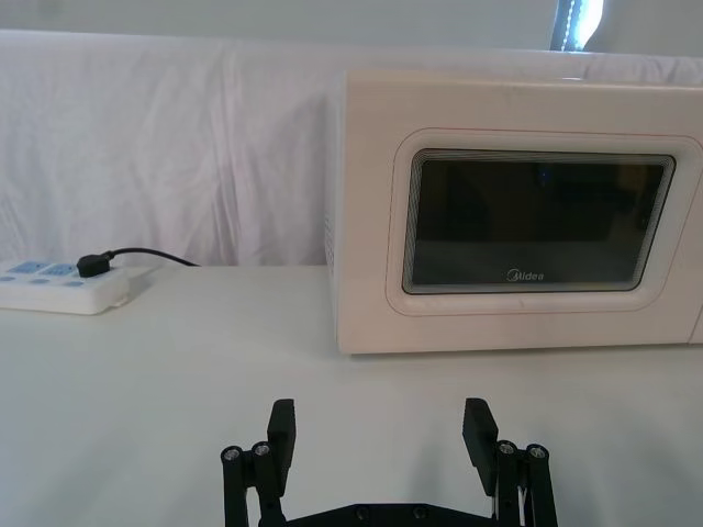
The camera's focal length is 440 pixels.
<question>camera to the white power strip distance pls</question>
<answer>Approx. 47.8 centimetres</answer>
